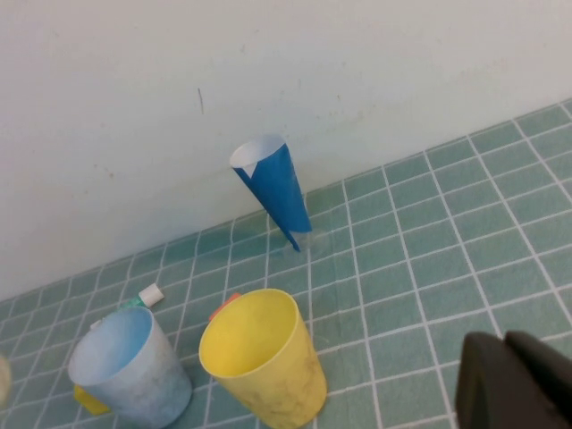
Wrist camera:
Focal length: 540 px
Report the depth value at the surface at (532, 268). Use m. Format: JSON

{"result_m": 0.421}

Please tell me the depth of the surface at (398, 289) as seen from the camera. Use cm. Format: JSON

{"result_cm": 46.0}

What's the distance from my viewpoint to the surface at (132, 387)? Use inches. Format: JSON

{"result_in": 17.1}

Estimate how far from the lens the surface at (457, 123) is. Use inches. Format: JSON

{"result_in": 23.1}

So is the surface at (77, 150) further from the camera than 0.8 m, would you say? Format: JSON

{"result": false}

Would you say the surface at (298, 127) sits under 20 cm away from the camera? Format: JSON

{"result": false}

